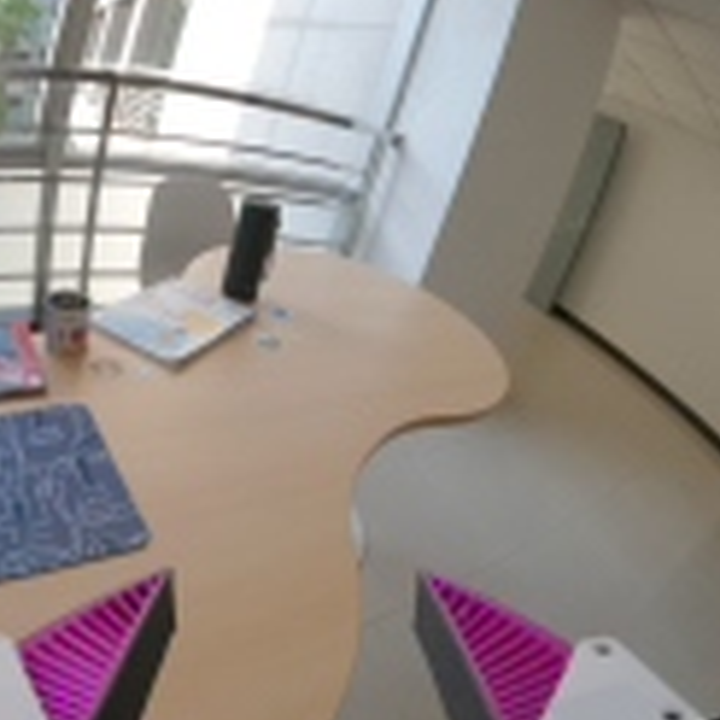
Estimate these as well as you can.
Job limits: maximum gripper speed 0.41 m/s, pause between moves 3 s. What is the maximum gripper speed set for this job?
0.41 m/s
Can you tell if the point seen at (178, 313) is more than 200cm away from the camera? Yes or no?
No
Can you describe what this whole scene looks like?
A curvy piece of light wood-coloured furniture stands near a metal railing and bright windows, with a grey chair behind it. On it are a dark upright object, a booklet or flat item with a pale colourful cover, a mug-like container, something red and a blue patterned mat. Two gripper fingers with magenta ridged insides show at the bottom.
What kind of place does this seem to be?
An indoor area beside a railing and windows
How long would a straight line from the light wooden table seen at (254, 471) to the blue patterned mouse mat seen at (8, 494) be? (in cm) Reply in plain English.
Estimated: 30.9cm.
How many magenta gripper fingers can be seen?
Two
